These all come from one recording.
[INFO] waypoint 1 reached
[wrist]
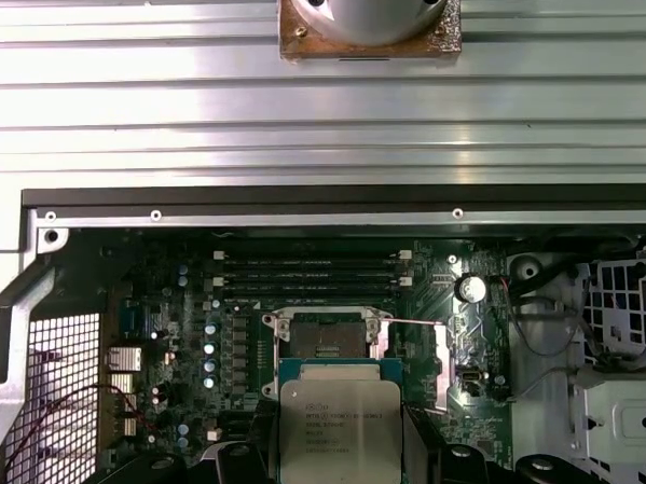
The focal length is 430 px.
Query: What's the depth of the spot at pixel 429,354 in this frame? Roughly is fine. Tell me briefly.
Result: Maybe 33 cm.
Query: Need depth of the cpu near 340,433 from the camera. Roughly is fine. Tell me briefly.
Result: Estimated at 15 cm.
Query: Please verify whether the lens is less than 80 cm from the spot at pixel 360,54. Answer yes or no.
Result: yes
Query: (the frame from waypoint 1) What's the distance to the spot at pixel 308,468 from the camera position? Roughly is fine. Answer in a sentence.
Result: The spot at pixel 308,468 sits about 14 cm away.
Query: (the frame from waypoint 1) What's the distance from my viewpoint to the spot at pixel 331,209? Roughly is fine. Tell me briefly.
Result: Around 19 cm.
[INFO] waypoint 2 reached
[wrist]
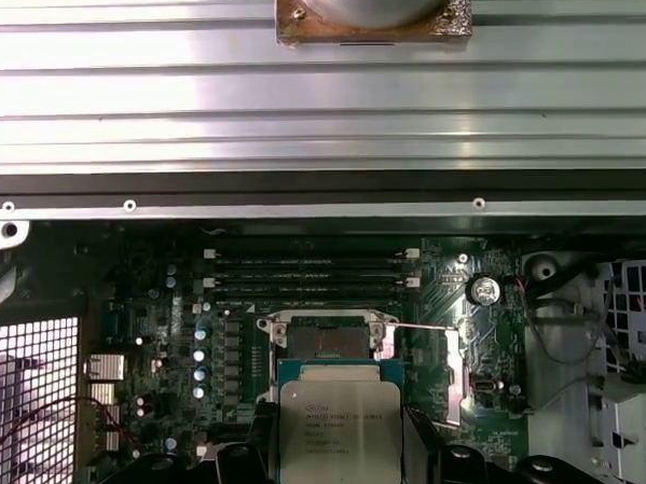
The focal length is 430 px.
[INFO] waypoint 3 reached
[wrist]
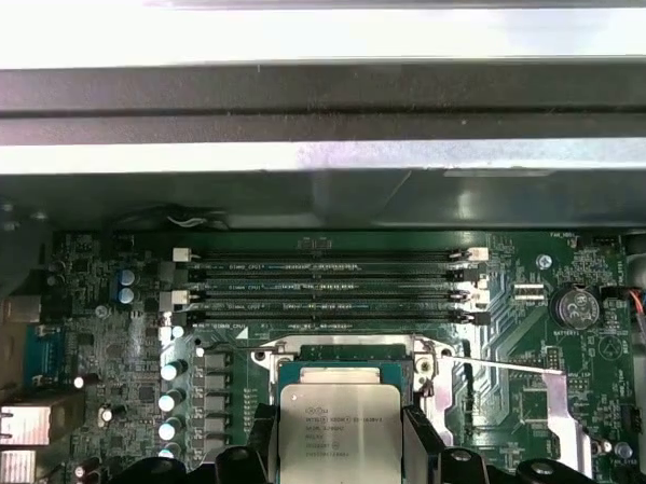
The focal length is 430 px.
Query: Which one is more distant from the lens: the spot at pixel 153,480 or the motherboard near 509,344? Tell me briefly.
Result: Looks like the motherboard near 509,344.
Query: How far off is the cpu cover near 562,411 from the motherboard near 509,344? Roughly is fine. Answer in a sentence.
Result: I'd say 6 cm.
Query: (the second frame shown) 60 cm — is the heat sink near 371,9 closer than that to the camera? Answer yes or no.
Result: yes
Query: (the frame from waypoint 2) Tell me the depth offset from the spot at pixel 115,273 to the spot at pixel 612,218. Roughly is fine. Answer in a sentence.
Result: I'd say -14 cm.
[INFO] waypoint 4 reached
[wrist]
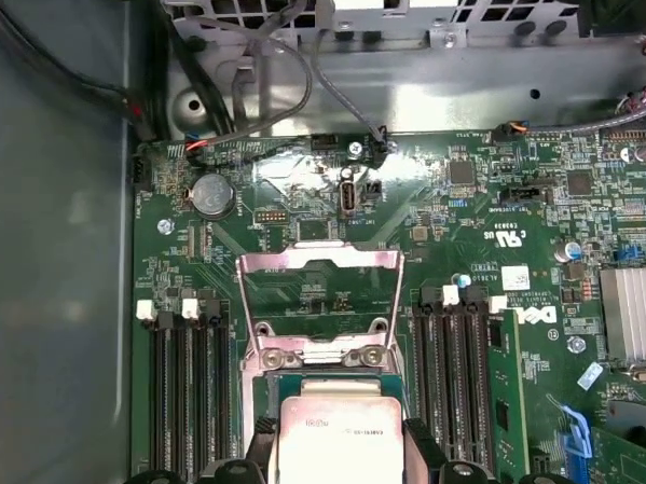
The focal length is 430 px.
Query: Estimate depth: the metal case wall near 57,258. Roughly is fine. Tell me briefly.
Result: 15 cm from the camera.
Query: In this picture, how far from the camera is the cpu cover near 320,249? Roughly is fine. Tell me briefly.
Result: Close to 15 cm.
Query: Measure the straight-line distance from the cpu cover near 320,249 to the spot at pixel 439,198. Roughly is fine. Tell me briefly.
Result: Close to 9 cm.
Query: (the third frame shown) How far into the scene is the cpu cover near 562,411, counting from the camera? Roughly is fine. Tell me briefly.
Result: Roughly 16 cm from the viewpoint.
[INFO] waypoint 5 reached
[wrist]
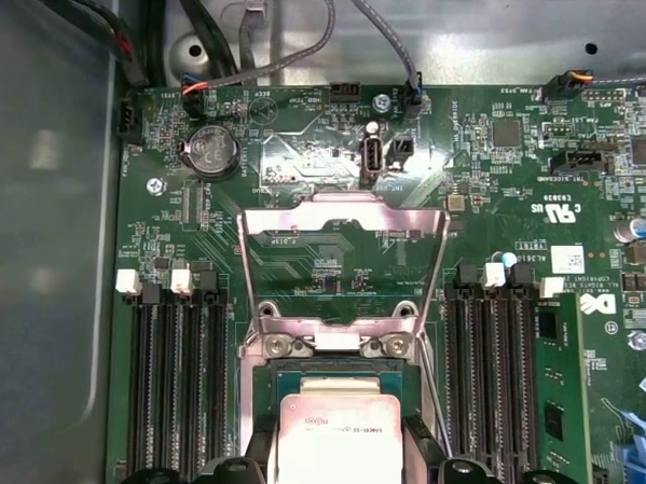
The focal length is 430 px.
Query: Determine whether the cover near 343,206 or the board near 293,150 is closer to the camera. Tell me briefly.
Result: the cover
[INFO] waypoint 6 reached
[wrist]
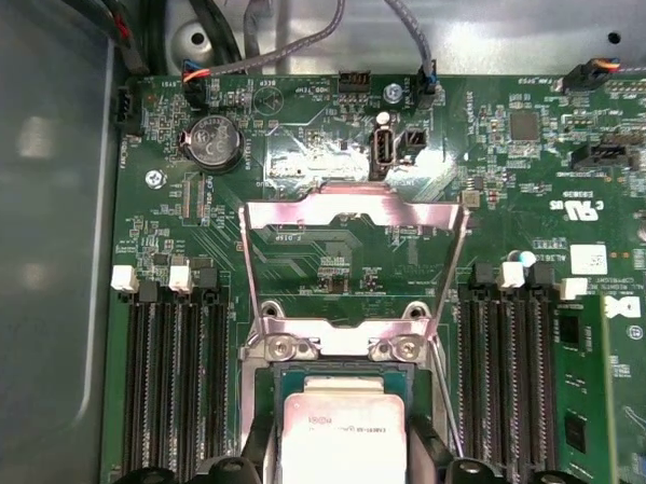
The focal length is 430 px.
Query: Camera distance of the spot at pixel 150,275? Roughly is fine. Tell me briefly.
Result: About 16 cm from the camera.
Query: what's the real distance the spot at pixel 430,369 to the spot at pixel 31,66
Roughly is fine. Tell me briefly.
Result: About 16 cm, straight-line.
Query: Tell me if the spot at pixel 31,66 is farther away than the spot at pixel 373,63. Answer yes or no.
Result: no
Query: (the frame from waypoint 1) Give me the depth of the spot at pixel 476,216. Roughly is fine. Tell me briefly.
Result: Approximately 19 cm.
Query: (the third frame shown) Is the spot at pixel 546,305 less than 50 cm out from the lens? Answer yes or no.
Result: yes
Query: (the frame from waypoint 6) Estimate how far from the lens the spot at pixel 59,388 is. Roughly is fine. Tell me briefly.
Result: Close to 14 cm.
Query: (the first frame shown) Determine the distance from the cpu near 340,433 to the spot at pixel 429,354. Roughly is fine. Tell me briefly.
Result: Roughly 21 cm.
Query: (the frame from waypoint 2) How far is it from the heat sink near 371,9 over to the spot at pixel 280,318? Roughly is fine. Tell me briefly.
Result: Looks like 24 cm.
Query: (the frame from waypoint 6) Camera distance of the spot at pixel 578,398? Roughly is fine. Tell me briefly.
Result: Around 14 cm.
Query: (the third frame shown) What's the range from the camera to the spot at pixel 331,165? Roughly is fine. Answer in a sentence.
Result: The camera is 7 cm from the spot at pixel 331,165.
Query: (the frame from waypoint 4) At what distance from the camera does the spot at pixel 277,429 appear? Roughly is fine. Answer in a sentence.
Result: The camera is 14 cm from the spot at pixel 277,429.
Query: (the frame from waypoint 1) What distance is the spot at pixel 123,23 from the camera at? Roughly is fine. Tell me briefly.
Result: 39 cm, roughly.
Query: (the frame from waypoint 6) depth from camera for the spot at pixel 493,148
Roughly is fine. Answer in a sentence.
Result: Its depth is about 17 cm.
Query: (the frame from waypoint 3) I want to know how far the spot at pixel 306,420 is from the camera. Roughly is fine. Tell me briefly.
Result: About 14 cm from the camera.
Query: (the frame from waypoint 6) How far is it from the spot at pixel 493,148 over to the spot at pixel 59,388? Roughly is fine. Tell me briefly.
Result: Around 18 cm, point to point.
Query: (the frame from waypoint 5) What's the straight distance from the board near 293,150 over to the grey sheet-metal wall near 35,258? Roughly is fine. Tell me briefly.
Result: Best guess: 10 cm.
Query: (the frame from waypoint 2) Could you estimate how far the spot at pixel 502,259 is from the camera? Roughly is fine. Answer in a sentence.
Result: The spot at pixel 502,259 sits about 32 cm away.
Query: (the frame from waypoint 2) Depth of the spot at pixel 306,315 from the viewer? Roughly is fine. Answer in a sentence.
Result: Its depth is about 31 cm.
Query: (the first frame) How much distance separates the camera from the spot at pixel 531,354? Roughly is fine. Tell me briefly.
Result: 35 cm from the camera.
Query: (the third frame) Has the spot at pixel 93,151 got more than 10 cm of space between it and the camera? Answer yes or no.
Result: no
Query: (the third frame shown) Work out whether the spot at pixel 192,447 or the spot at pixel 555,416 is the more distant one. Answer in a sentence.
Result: The spot at pixel 192,447 is further.
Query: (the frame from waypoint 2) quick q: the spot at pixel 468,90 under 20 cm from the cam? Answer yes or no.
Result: no
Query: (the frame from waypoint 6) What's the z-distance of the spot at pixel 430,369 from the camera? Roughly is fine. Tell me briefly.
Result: Close to 16 cm.
